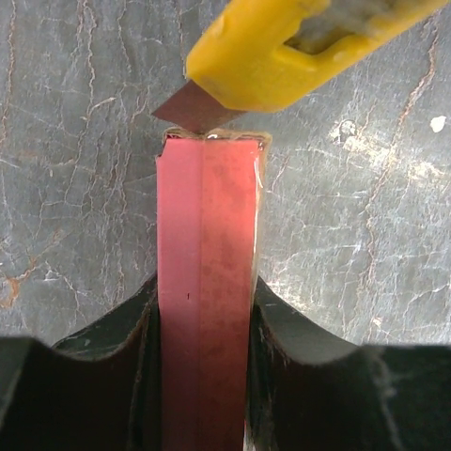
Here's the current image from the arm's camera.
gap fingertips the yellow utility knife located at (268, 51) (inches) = 4
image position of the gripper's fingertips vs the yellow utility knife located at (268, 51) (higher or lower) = lower
